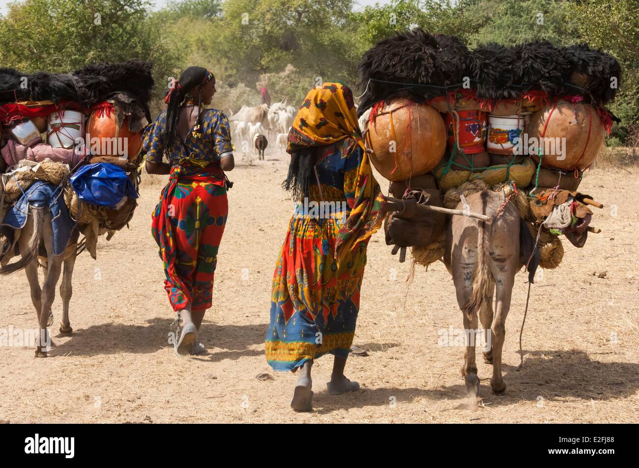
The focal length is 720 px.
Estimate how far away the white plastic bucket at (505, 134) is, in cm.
503.1
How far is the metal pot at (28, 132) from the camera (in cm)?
624.2
